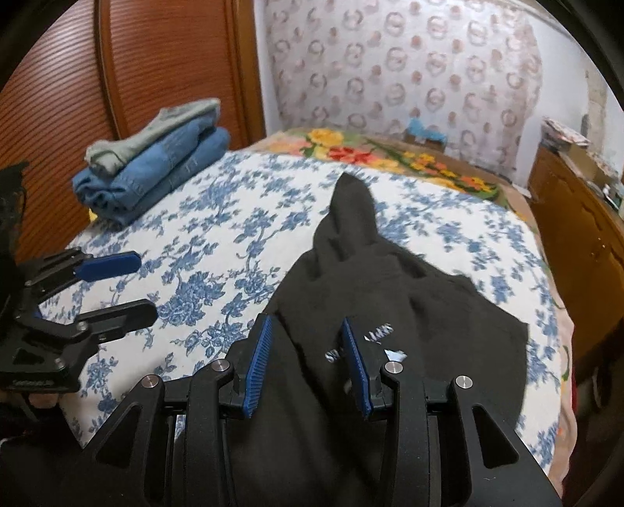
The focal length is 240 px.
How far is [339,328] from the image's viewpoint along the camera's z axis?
131mm

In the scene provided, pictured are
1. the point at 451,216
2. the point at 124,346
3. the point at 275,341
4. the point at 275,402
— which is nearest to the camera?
the point at 275,402

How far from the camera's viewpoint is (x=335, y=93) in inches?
64.75

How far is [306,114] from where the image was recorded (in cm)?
188.9

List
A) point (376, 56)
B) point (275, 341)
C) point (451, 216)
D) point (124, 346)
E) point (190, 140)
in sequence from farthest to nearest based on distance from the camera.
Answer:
1. point (376, 56)
2. point (190, 140)
3. point (451, 216)
4. point (124, 346)
5. point (275, 341)

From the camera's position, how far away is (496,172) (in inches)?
54.69

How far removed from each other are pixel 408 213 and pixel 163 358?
28.3 centimetres

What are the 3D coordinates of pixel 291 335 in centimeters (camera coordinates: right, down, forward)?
(-0.9, 4.5, 13.5)

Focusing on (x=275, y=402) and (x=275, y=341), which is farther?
(x=275, y=341)

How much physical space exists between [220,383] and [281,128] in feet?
7.952

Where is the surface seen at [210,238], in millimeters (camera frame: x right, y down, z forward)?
(-103, -22, 246)

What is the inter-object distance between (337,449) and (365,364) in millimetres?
65

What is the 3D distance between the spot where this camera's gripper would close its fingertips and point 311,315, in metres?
0.011

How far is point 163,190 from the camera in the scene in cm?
31.2

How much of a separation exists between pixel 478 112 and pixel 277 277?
197.9 centimetres

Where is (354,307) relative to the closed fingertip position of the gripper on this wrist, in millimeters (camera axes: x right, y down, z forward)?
(28, -7, 10)

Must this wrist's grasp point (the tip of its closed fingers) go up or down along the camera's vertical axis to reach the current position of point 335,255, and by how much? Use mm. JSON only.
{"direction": "up", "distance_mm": 39}

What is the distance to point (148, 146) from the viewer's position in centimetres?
26.5

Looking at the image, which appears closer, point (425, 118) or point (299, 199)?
point (299, 199)

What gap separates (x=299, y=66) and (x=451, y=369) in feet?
7.356

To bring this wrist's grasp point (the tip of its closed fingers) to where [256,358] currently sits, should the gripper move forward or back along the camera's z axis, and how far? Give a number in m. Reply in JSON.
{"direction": "back", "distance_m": 0.042}

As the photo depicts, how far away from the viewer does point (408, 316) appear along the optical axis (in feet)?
0.460

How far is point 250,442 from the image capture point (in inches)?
3.82

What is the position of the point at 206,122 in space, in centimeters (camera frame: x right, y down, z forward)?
(-17.2, -23.6, 34.3)

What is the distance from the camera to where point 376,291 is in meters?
0.146

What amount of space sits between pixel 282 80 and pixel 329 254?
2235mm

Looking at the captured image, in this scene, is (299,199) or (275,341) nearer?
(275,341)
